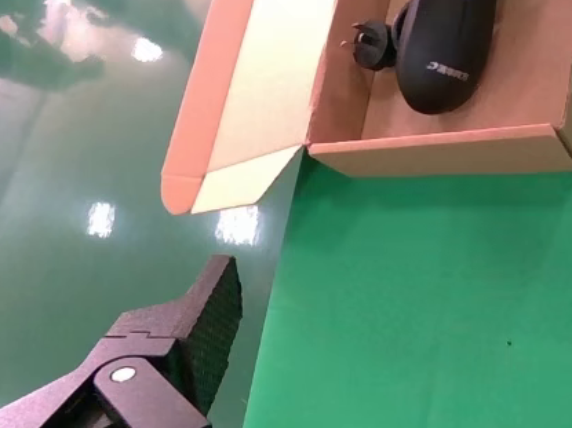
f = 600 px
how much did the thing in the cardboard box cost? Can't tell from the photo
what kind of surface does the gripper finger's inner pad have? Dark, textured, with a fine bumpy pattern
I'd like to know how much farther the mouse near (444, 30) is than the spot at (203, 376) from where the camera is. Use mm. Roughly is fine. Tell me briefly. 260 mm behind.
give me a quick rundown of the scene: An open cardboard box sits at the edge of a green surface, with a black mouse and a black plug inside it. Below the edge there's a shiny green floor reflecting bright lights. A dark gripper finger pokes in from the bottom left.
